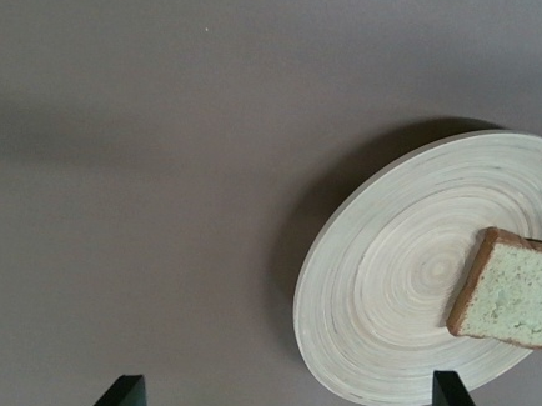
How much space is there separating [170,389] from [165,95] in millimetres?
278

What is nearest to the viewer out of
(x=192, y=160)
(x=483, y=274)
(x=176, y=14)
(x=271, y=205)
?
(x=176, y=14)

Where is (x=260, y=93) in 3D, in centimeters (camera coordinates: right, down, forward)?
(-0.7, -7.6, 33.8)

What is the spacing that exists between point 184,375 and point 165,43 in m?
0.296

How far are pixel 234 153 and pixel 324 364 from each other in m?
0.211

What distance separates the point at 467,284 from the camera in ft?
1.478

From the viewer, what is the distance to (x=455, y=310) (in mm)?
465

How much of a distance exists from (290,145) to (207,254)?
0.363ft

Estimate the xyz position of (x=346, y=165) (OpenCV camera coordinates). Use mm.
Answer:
(60, -30, 381)

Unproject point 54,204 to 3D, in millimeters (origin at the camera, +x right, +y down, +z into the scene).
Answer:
(-148, 1, 349)

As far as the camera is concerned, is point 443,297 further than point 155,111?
Yes

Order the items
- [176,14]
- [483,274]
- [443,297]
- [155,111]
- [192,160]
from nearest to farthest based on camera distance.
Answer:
[176,14] → [155,111] → [192,160] → [483,274] → [443,297]

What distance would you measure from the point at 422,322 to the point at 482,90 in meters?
0.235

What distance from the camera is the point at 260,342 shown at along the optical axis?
457 millimetres

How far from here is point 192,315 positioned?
1.387ft

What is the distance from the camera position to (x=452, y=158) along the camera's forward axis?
14.23 inches

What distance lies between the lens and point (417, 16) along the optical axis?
331mm

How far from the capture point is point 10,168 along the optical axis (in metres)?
0.331

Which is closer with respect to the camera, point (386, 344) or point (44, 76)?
point (44, 76)

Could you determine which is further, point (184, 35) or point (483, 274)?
point (483, 274)

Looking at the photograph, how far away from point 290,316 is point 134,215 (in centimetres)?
17.3

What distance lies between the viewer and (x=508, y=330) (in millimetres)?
457

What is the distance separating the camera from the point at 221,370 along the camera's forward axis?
463mm
